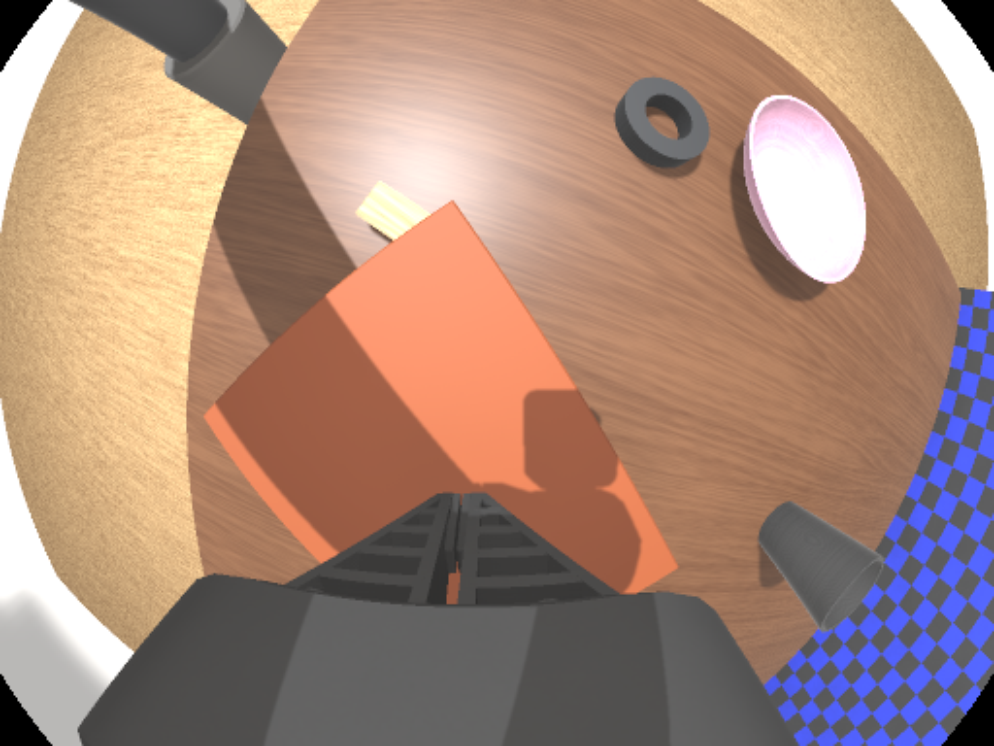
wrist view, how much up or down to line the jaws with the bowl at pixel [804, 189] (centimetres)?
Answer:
up: 16.3
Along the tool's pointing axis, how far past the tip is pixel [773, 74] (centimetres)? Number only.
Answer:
10.5
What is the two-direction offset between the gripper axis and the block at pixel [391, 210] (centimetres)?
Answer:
left: 4.2; up: 11.0
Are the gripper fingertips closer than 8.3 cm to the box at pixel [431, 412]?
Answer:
yep
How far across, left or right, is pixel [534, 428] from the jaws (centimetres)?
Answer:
right: 2.5
